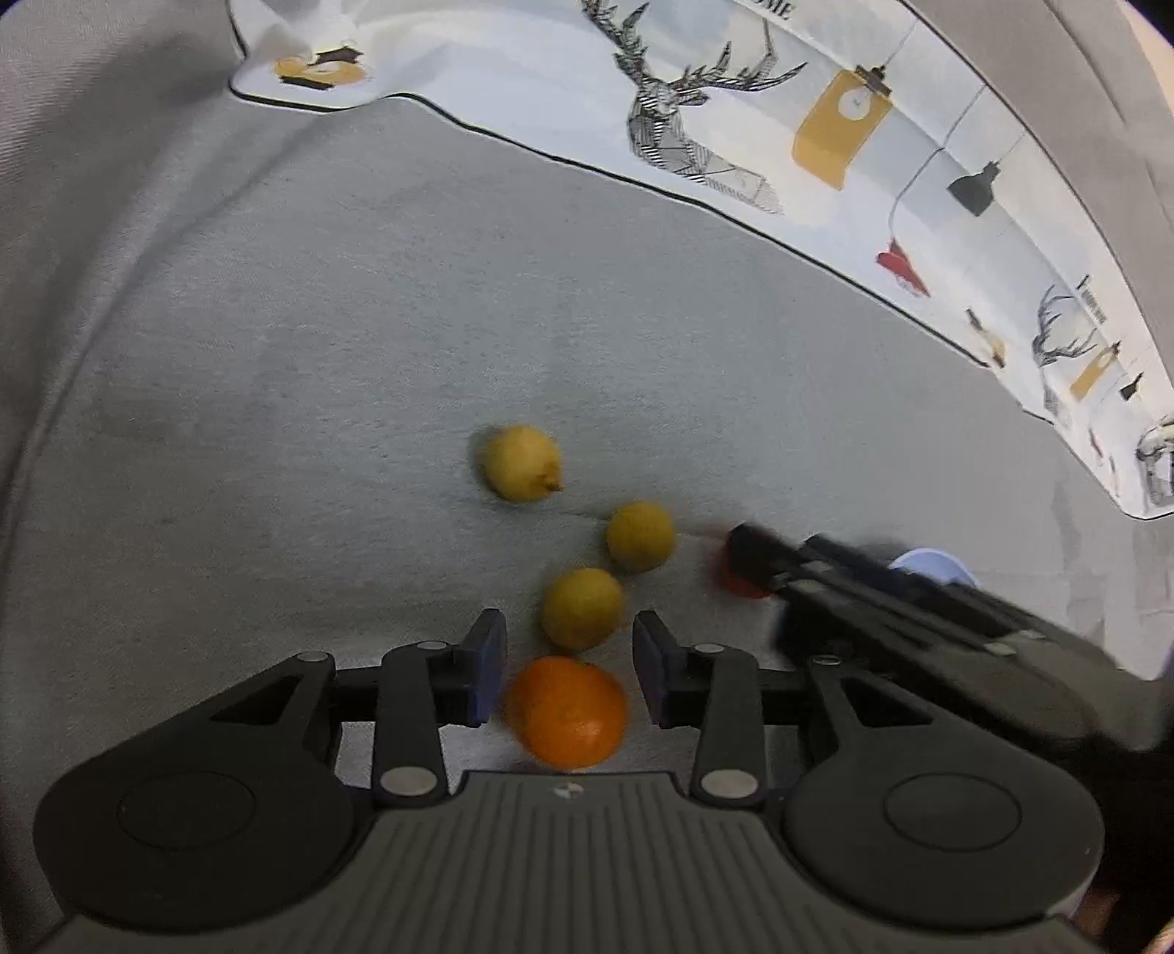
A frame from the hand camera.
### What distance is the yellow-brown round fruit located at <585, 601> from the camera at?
0.175 m.

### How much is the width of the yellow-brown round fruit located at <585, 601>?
0.027 m.

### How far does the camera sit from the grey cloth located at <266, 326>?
0.175 m.

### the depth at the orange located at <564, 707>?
0.150 m.

